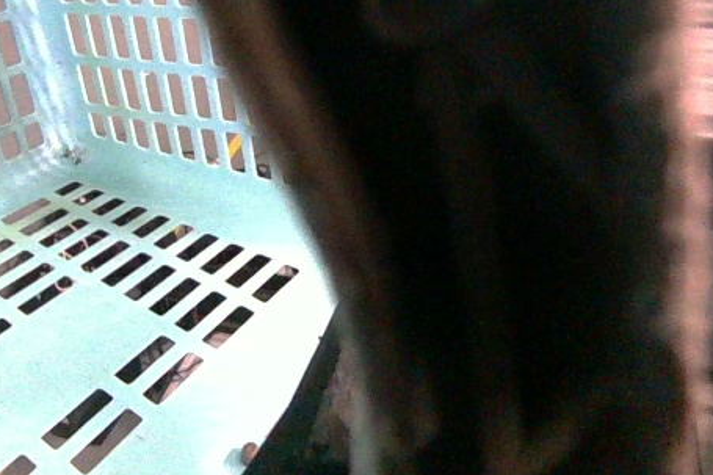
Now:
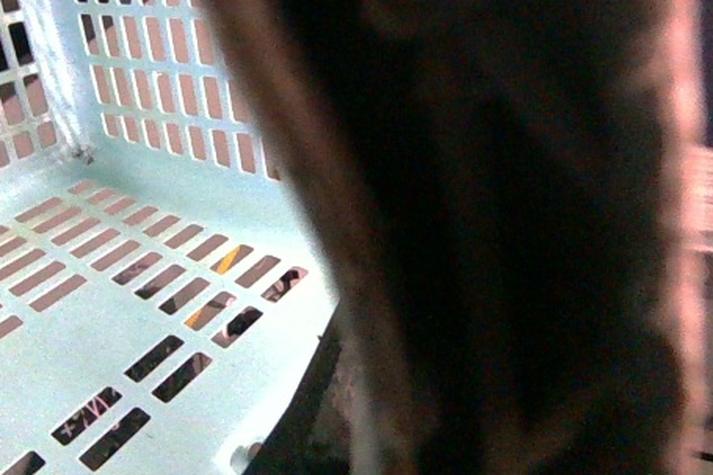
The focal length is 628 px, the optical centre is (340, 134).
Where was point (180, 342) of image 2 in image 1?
[171, 343]
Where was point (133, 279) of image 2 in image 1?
[123, 281]
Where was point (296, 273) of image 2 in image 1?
[287, 272]
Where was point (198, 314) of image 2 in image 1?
[188, 314]
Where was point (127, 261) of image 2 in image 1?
[116, 262]
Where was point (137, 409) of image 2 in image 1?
[128, 411]
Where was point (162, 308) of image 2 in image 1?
[152, 308]
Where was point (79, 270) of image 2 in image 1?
[67, 272]
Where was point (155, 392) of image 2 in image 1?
[147, 394]
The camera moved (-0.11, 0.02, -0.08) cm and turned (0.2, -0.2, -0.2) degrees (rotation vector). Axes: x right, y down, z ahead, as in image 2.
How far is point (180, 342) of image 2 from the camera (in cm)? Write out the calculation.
In image 1: (171, 343)
Lens distortion: small
With the camera's turn undone = (171, 343) rotated by (-0.2, 0.2, 0.2) degrees = (172, 345)
Disparity in x = 172 - 180 = -8 px, too small to triangulate
Depth by eye: about 23.2 cm
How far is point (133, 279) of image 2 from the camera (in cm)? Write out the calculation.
In image 1: (123, 281)
Lens distortion: small
With the camera's turn undone = (123, 281) rotated by (-0.2, 0.2, 0.2) degrees = (125, 282)
Disparity in x = 125 - 133 = -8 px, too small to triangulate
Depth by eye: about 26.1 cm
